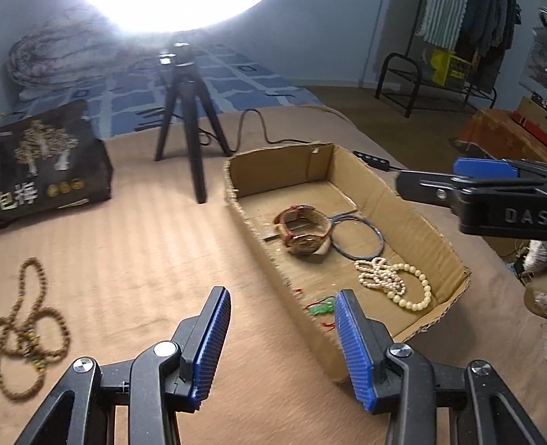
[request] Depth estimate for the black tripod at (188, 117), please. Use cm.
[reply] 32.3
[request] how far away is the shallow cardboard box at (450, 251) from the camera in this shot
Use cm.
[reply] 25.1
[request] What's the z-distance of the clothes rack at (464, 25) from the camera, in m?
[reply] 1.381
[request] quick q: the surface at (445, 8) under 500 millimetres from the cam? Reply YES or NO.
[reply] NO
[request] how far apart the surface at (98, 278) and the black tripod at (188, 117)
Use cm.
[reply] 21.6
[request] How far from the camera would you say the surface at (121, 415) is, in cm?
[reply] 16.6
